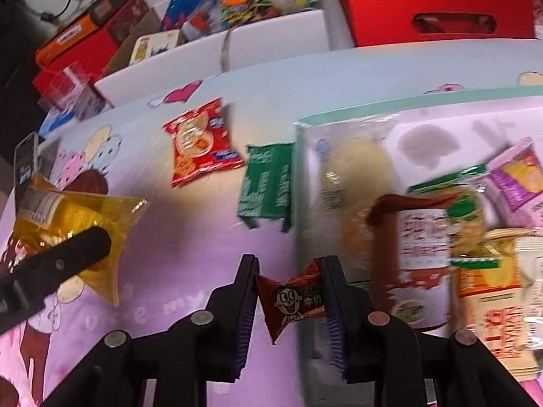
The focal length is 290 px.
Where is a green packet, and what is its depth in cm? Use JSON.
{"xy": [267, 184], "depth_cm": 23.5}
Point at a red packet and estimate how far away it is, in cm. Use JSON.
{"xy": [200, 142], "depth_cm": 26.7}
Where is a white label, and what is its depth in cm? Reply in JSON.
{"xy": [414, 255], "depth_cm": 13.8}
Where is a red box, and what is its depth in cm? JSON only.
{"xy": [432, 0], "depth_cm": 32.3}
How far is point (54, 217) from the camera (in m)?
0.13
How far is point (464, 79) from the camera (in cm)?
26.5
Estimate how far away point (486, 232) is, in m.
0.15
